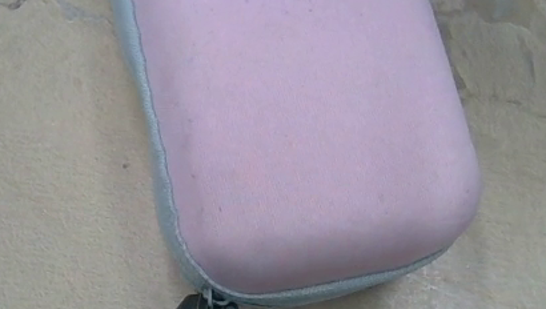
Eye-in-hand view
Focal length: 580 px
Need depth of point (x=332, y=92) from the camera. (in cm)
13.6 cm
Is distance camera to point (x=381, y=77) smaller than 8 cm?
nope
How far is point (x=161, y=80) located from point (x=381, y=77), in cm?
5.2 cm
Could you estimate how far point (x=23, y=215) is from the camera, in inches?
6.7 in
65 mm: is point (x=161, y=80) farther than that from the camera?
yep
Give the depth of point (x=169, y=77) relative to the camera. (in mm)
135 mm
